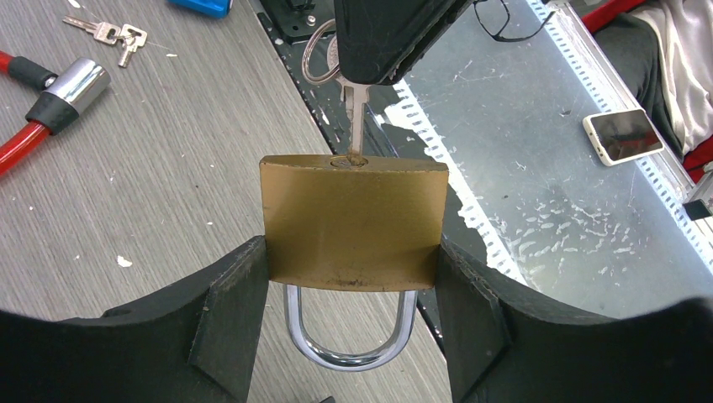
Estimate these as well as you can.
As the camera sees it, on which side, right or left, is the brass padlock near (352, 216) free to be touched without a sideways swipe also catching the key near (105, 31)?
Right.
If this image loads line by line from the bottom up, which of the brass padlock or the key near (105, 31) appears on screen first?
The brass padlock.
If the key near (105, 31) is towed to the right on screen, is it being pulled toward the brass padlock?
Yes.
